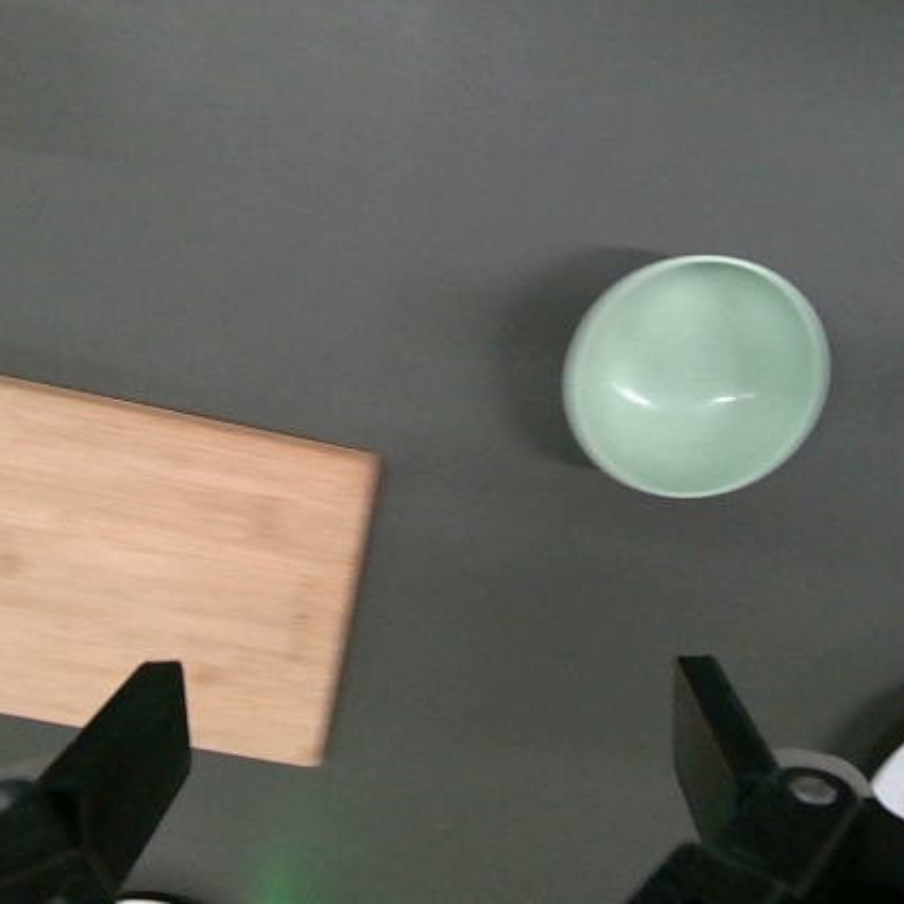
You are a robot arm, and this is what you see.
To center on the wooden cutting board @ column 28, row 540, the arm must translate left.
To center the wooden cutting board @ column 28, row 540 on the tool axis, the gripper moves 27.4 centimeters to the left and 5.7 centimeters down.
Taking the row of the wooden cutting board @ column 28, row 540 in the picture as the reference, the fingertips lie below it.
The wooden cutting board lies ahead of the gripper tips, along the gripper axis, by 34.6 centimeters.
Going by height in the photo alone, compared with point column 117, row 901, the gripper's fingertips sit higher.
